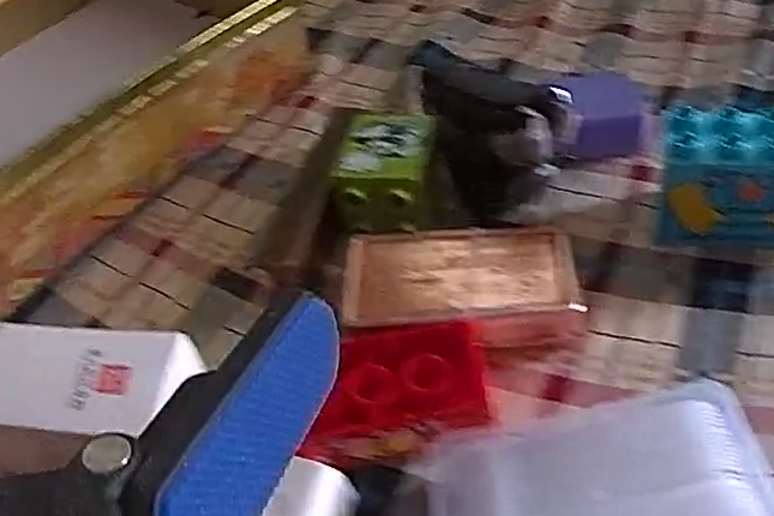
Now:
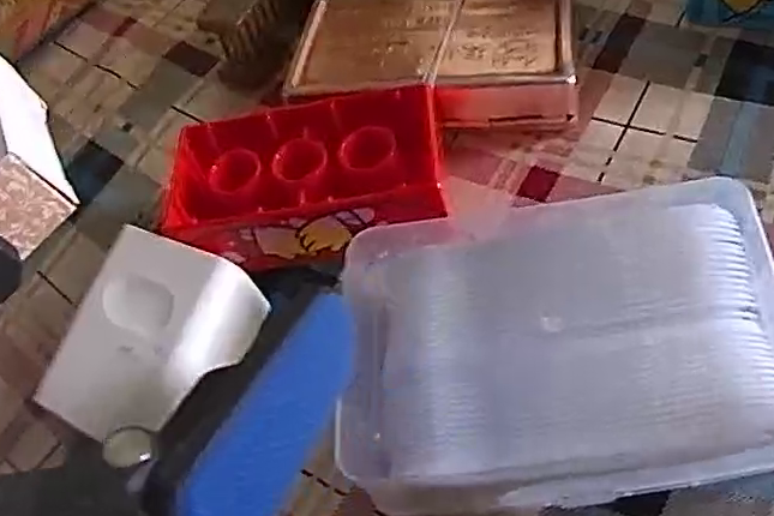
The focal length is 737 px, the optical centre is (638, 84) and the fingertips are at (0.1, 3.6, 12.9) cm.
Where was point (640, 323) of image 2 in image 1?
[655, 488]
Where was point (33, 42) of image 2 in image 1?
[71, 256]
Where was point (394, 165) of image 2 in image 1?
[450, 385]
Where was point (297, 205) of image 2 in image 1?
[375, 420]
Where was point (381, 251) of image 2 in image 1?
[450, 451]
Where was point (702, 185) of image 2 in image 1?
[692, 387]
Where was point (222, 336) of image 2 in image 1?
out of view
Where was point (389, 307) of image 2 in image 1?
[463, 492]
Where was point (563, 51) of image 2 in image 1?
[567, 283]
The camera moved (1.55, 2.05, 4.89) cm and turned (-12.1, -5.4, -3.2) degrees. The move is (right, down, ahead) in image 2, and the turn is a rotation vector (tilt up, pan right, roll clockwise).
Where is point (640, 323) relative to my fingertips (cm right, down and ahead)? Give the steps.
Match in image 1: (655, 488)
Lens distortion: significant, but it mostly cancels in the depth
Without the rotation = (655, 488) rotated by (12.1, 5.4, 3.2) degrees = (704, 308)
Shift in x = 704 - 640 = 64 px
Pixels from centre = 704 - 638 = 66 px
Depth = (focal length × move right - pixels from centre × move ahead) / shift = (737 × 1.55 - 66 × 4.89) / 64 = (1142.35 - 322.74) / 64 = 819.61 / 64 = 12.8 cm
Right of the camera ≈ 0.0 cm
Down from the camera ≈ 4.3 cm
From the fingertips = (right, down, depth) - fingertips = (0.0, 4.3, 12.8) - (0.1, 3.6, 12.9) = (-0.1, 0.7, -0.1) cm
Would closing now pinch that exact spot? yes
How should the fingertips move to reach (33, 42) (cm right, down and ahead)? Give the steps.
Match in image 1: (71, 256)
Lens distortion: too large to triangulate
Depth by eye ≈ 19.4 cm
Right of the camera ≈ -21.3 cm
Down from the camera ≈ -1.5 cm
From the fingertips = (right, down, depth) - fingertips = (-21.3, -1.5, 19.4) - (0.1, 3.6, 12.9) = (-21.4, -5.1, 6.5) cm
Would closing now pinch that exact spot? no
